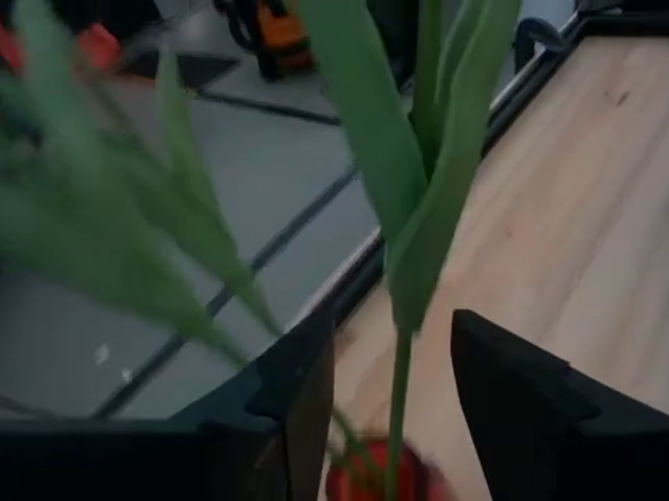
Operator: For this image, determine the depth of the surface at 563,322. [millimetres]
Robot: 291 mm.
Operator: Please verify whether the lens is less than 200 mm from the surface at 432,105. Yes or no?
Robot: Yes.
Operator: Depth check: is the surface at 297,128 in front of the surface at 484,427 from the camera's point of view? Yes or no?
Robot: No.
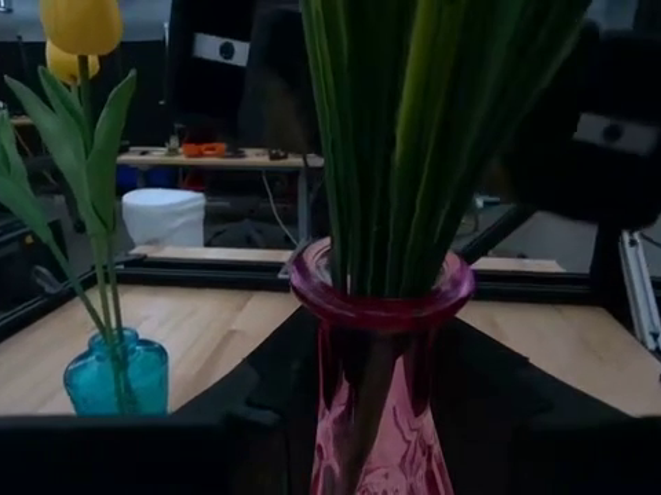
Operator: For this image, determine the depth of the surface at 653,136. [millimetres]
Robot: 139 mm.
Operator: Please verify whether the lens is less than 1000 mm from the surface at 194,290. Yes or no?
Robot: Yes.
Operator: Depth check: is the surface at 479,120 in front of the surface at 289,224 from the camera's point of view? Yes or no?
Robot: Yes.
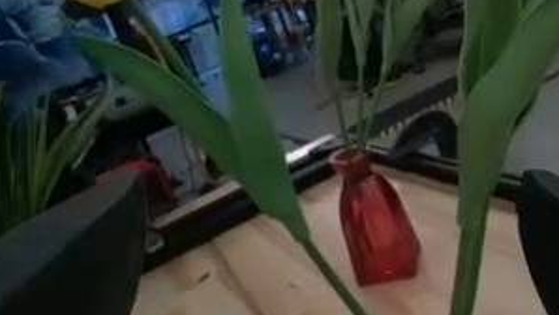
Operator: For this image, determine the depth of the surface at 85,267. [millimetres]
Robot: 84 mm.
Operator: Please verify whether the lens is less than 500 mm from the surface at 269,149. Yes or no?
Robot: Yes.
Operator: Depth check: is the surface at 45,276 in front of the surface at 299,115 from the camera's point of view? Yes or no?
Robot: Yes.
